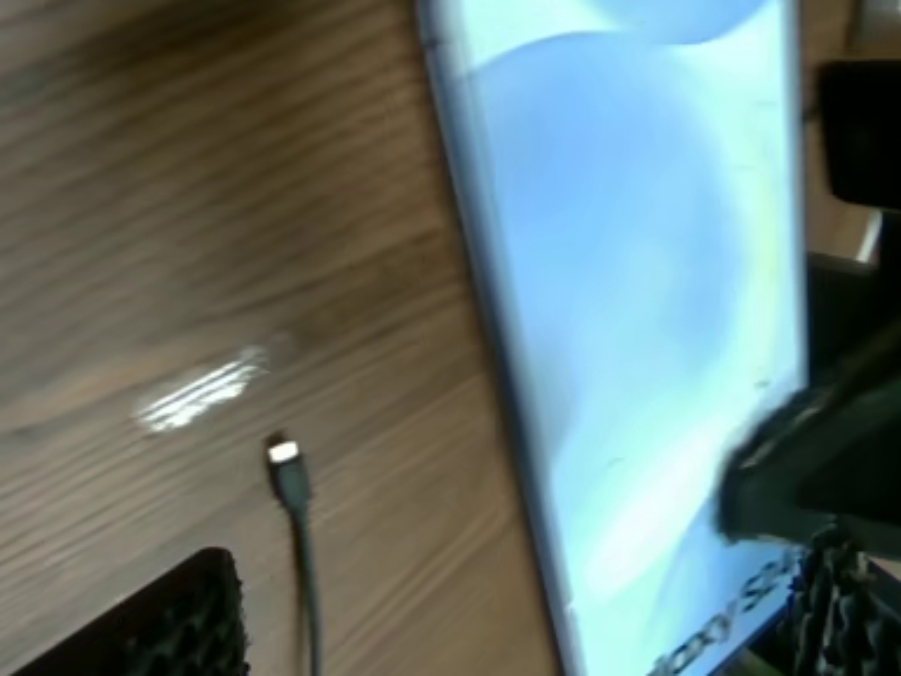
Estimate the left/right move needed to align the gripper with the phone. I need it in mm.

Right 16mm

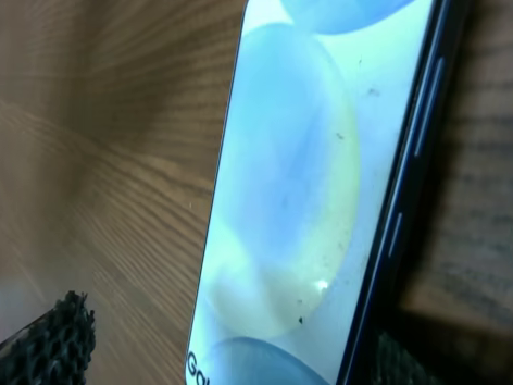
Estimate the left/right move needed to align the gripper with the phone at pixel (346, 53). I need it in mm.

Right 29mm

